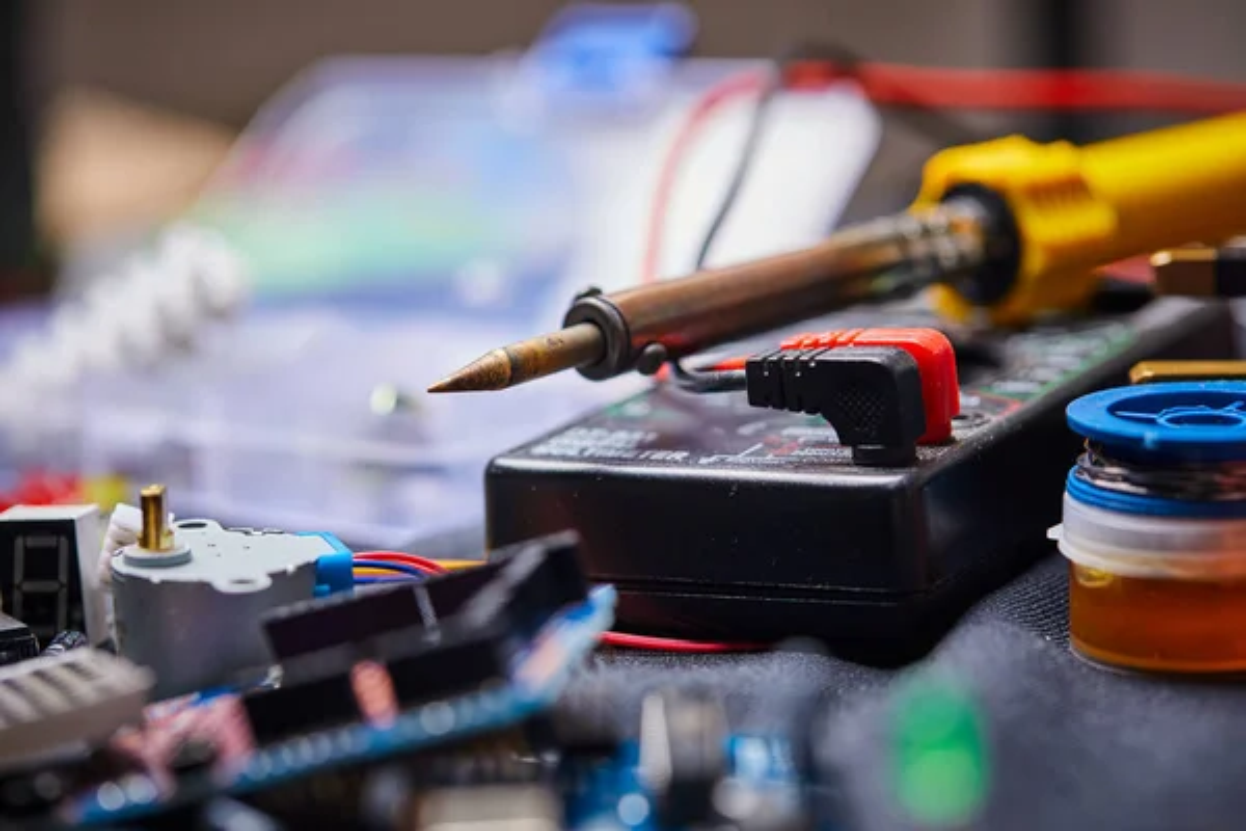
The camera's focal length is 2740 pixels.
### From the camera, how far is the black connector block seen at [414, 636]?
0.348 meters

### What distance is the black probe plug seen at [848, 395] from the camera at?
0.393 meters

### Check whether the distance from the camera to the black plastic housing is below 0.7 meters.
yes

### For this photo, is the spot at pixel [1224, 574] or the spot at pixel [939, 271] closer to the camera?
the spot at pixel [1224, 574]

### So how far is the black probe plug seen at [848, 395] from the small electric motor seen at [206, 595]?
0.096 meters

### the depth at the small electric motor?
0.366 meters

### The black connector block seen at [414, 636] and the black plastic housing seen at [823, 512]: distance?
0.069 meters

